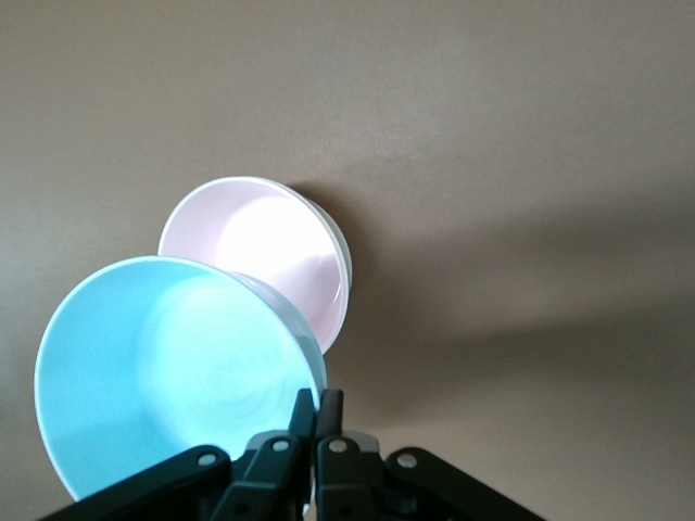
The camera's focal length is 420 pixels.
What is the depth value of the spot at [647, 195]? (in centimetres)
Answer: approximately 21.8 centimeters
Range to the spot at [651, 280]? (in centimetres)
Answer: approximately 22.5 centimeters
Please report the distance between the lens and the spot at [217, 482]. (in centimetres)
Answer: approximately 10.6 centimeters
